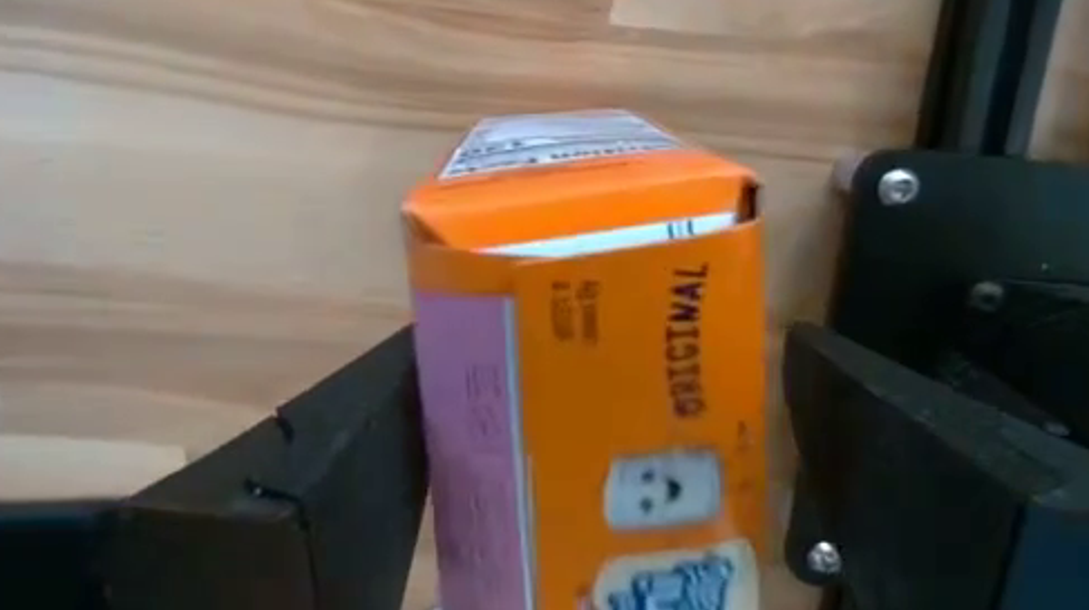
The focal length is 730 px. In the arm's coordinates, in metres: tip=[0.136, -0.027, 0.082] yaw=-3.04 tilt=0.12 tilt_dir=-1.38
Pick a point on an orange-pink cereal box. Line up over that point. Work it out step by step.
Orange-pink cereal box: pixel (591, 389)
Where the gripper would land: (626, 354)
Gap right in the picture ≈ -0.006 m
Gap up in the picture ≈ 0.009 m, ignoring height (the point only appears below the landing spot because of the viewpoint)
Picture right, in the arm's axes = (cos(yaw), sin(yaw)) = (cos(-3.04), sin(-3.04)) = (-0.995, -0.101)
Picture up, in the arm's axes = (-sin(yaw), cos(yaw)) = (0.101, -0.995)
Move = gap right × picture right + gap up × picture up = -0.006 × (-0.995, -0.101) + 0.009 × (0.101, -0.995) = (0.007, -0.008) m
Target = tip + move = (0.136, -0.027) + (0.007, -0.008) = (0.143, -0.035) m
Length of the move = √(0.007² + (-0.008)²) = 0.011 m
Lined up already (within 0.02 m)? 0.011 < 0.02, so yes
